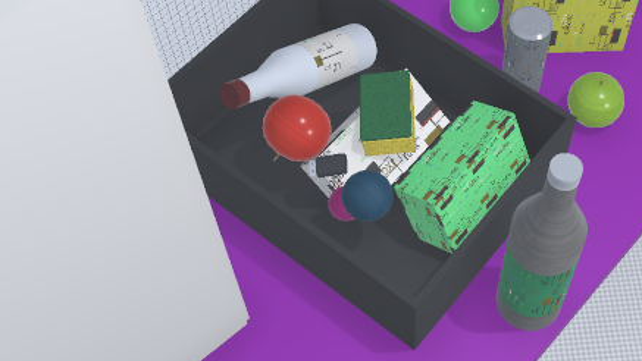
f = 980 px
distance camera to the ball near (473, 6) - 1.26 m
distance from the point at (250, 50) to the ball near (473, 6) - 0.29 m
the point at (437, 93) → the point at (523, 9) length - 0.17 m
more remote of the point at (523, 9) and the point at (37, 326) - The point at (523, 9)
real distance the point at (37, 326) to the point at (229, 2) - 0.75 m
